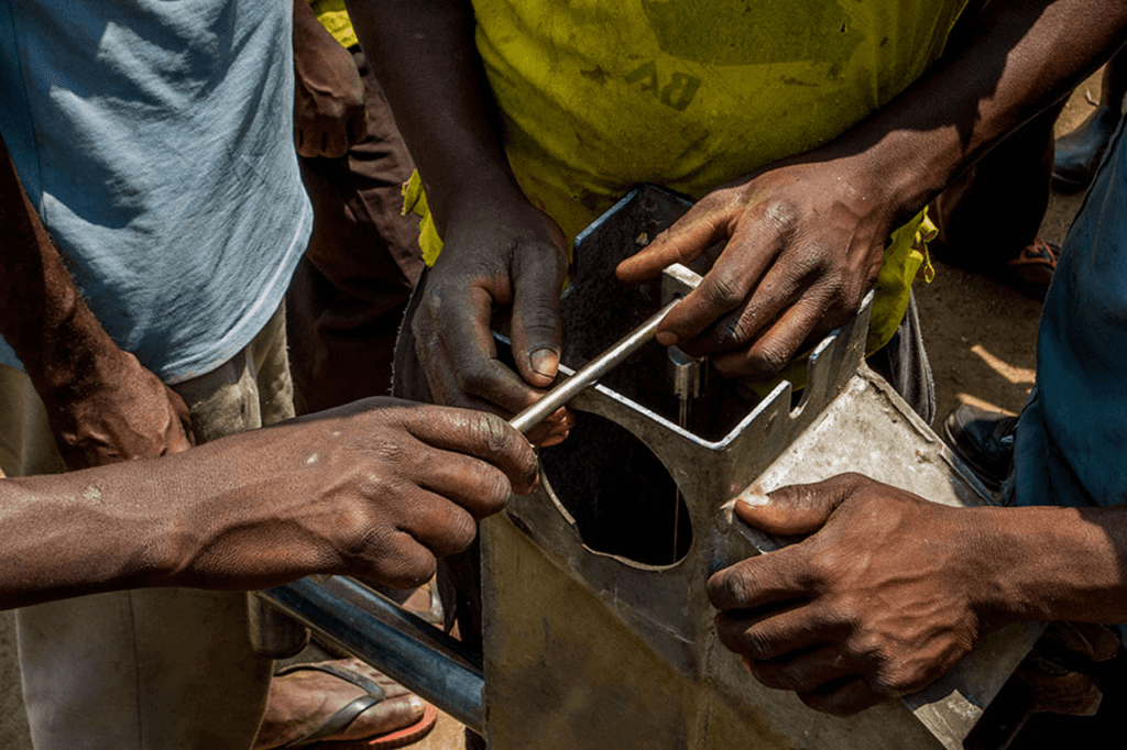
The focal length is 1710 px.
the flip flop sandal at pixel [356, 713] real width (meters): 0.08
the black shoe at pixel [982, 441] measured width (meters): 0.11
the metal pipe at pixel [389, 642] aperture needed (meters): 0.05
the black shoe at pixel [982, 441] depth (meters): 2.17
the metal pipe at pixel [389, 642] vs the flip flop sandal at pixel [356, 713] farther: flip flop sandal
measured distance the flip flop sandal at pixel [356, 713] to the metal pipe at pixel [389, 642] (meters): 0.60
